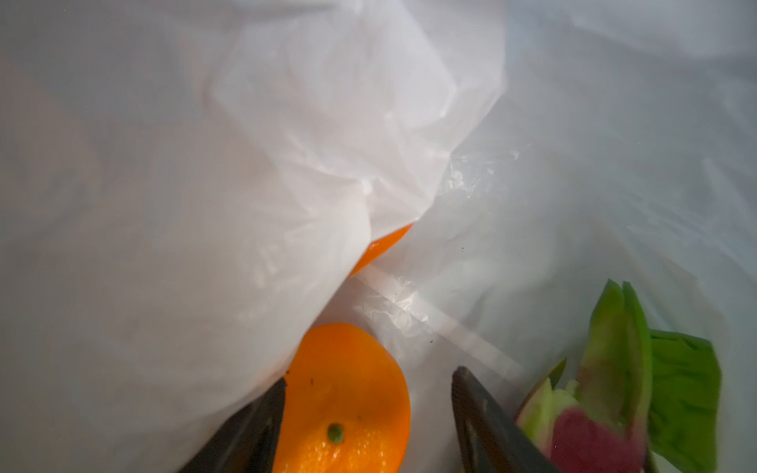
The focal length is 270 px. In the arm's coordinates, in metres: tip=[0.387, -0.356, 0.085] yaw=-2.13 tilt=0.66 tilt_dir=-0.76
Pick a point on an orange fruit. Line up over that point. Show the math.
Orange fruit: pixel (345, 424)
Where the gripper would land: (359, 365)
Gap right in the picture ≈ -0.006 m
Gap up in the picture ≈ -0.021 m
Picture right, in the arm's axes = (cos(yaw), sin(yaw)) = (cos(-2.13), sin(-2.13)) = (-0.531, -0.848)
Picture up, in the arm's axes = (-sin(yaw), cos(yaw)) = (0.848, -0.531)
Move = gap right · picture right + gap up · picture up = -0.006 · (-0.531, -0.848) + (-0.021) · (0.848, -0.531) = (-0.015, 0.016) m
Target = tip + move = (0.387, -0.356) + (-0.015, 0.016) = (0.372, -0.340) m
Distance to move = √((-0.015)² + 0.016²) = 0.022 m
Lined up already (within 0.02 m)? 0.022 ≥ 0.02, so no
